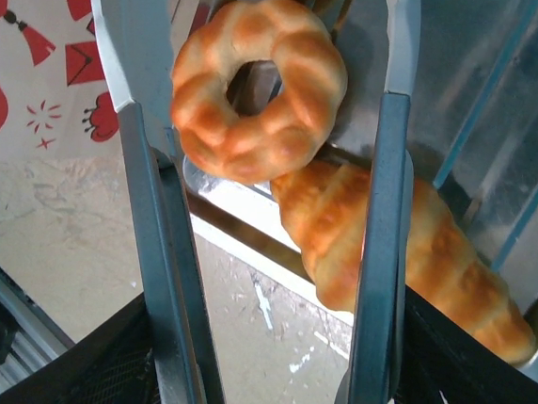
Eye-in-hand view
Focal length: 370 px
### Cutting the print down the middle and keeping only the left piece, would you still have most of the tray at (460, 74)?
No

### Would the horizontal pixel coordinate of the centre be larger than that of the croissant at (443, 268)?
No

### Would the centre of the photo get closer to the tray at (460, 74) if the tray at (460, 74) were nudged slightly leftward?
Yes

